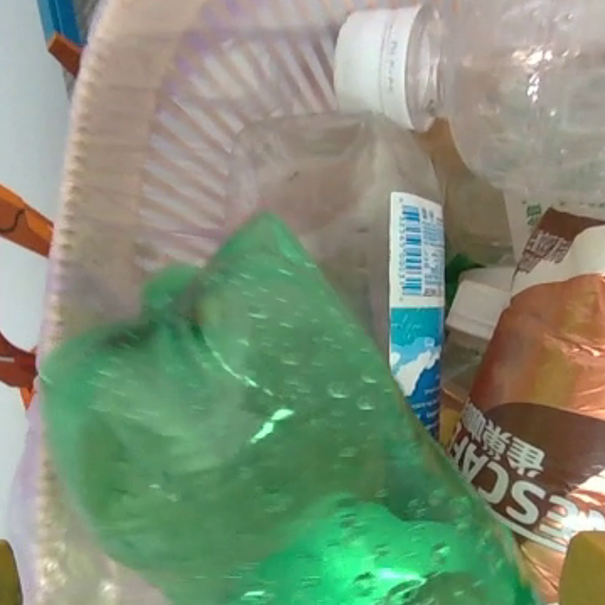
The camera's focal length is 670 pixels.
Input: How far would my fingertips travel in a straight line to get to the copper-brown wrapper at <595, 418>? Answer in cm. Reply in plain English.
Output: The gap from the gripper tips to the copper-brown wrapper at <595, 418> is around 9.1 centimetres.
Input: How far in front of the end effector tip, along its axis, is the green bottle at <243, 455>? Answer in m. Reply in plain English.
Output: The approach depth from the fingertips to the green bottle at <243, 455> is about 0.026 metres.
